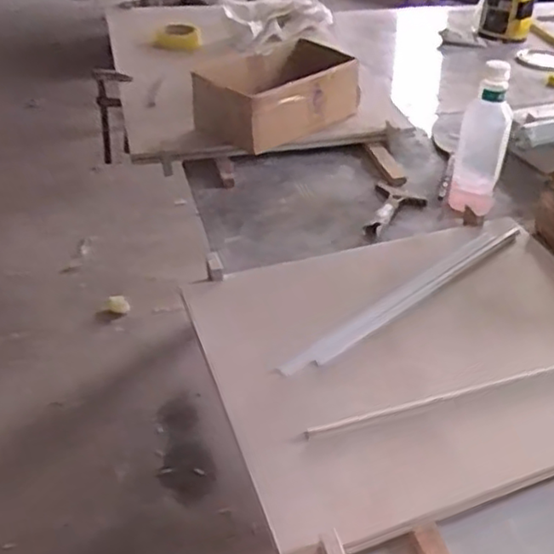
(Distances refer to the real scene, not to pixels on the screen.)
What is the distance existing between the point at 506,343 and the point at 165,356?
1348 mm

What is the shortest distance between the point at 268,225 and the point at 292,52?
0.437 m

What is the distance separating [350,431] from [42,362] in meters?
1.479

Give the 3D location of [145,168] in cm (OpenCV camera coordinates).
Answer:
(-50.0, -42.2, 270.3)

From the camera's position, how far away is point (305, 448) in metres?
0.675

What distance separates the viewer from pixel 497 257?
3.088 feet

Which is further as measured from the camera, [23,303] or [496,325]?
[23,303]

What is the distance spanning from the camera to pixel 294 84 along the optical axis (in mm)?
1174

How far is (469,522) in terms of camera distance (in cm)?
64.1

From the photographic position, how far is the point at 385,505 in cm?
62.0

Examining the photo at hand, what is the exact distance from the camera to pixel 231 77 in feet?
4.187

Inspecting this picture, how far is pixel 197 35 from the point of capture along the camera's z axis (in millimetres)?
1576

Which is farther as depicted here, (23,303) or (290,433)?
(23,303)

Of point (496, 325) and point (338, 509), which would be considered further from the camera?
point (496, 325)

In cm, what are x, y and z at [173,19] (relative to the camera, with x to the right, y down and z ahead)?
(-23.9, -61.2, 164.4)

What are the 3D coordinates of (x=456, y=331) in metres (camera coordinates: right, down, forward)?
(0.227, 0.069, 0.808)

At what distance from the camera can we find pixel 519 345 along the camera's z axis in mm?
782

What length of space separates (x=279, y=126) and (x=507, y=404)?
2.162ft

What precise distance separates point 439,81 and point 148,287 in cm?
111.8

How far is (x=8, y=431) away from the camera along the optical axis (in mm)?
1837

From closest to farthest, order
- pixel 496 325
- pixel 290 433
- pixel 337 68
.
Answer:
pixel 290 433
pixel 496 325
pixel 337 68

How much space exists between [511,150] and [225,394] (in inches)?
27.96

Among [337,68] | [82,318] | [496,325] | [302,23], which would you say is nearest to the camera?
[496,325]
